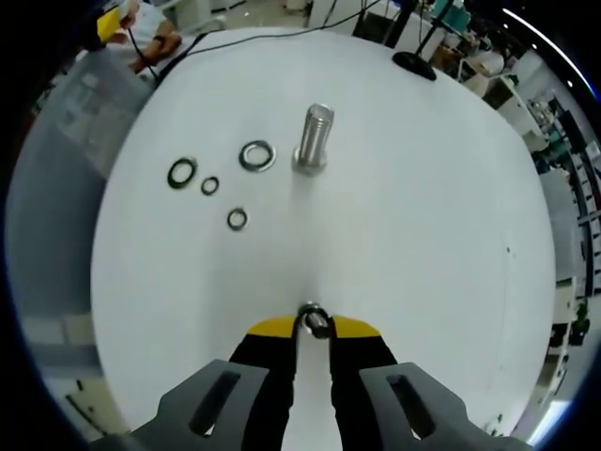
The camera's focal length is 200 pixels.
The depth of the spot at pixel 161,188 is 155 millimeters.
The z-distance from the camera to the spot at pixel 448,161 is 213 millimeters.
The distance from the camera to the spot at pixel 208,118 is 179 millimeters.
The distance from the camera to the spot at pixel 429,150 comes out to 210 millimeters.
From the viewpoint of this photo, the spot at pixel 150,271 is 136 millimeters away.
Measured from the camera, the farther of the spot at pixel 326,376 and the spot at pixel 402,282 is the spot at pixel 402,282.
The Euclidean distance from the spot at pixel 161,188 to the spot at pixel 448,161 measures 347 millimeters.
